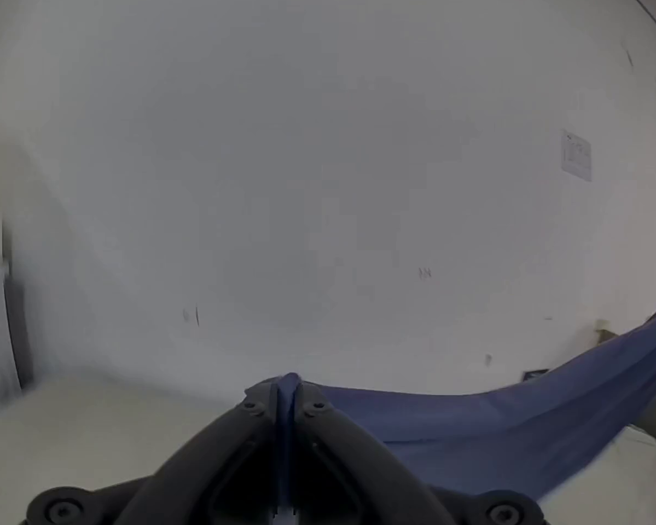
Q: Range to the point at 458,306 (cm)?
A: 91.9 centimetres.
Q: How far is the point at 360,115 from where the picture was taken (cm)?
A: 77.5 centimetres.
Q: camera to the point at 355,81 distance pls
Measure in cm.
A: 75.8 centimetres.
Q: Is the point at 363,265 more than 40 centimetres from where the picture was taken?
A: Yes.
Q: Depth check: is the point at 88,422 in front of the point at 504,104 from the camera's point of view?
A: Yes.
Q: dist the point at 360,115 to the point at 363,265 (cm)?
A: 40.8 centimetres.
